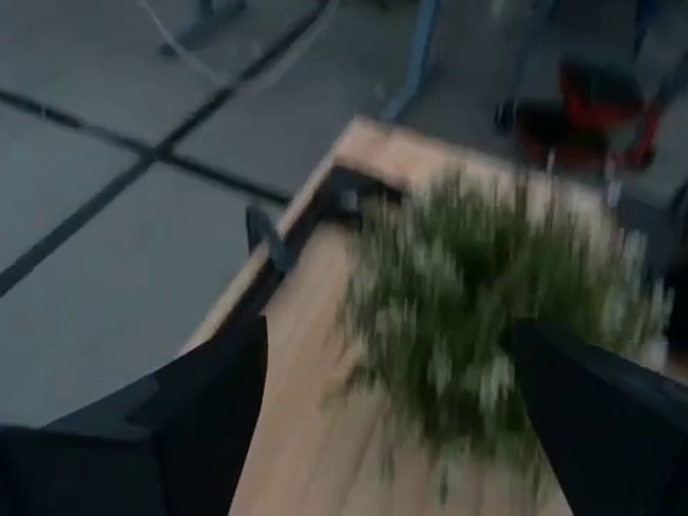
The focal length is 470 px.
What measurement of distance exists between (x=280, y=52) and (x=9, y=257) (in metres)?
1.605

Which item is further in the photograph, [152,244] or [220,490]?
[152,244]

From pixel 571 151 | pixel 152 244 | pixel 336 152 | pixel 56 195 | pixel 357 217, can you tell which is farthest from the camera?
pixel 571 151

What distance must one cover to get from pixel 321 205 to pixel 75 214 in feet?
4.730

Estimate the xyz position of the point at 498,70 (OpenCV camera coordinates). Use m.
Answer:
(0.806, -0.978, 2.398)

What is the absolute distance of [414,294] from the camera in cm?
22.6

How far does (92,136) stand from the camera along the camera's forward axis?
189.3cm

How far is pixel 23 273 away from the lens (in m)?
1.452

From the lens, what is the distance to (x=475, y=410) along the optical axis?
22.3 cm

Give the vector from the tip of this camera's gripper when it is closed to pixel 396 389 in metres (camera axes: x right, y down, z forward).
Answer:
(0.015, 0.050, 0.139)

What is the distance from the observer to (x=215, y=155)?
1882 mm

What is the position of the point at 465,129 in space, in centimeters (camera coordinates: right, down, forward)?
(53.8, -56.9, 204.3)

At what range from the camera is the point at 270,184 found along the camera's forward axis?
179.3 centimetres

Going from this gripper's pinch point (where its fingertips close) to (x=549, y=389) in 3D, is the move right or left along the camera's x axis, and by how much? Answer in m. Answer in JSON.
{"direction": "right", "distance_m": 0.027}

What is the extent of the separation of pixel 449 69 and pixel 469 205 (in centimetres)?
239.6

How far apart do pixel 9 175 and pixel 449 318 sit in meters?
1.993

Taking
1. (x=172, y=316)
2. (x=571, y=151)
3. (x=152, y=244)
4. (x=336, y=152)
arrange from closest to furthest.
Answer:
1. (x=336, y=152)
2. (x=172, y=316)
3. (x=152, y=244)
4. (x=571, y=151)

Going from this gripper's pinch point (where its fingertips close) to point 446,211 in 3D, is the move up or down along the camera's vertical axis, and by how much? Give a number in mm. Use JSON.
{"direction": "up", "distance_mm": 43}

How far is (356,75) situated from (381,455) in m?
2.257

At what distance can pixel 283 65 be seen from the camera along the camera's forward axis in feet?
7.724

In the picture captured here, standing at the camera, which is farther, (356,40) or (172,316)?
(356,40)

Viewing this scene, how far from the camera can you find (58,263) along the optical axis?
1483 millimetres

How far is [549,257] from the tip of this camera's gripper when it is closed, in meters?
0.128

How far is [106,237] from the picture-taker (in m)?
1.562

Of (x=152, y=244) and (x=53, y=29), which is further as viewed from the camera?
(x=53, y=29)

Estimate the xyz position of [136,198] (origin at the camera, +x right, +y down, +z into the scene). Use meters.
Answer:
(-0.746, -0.214, 1.691)
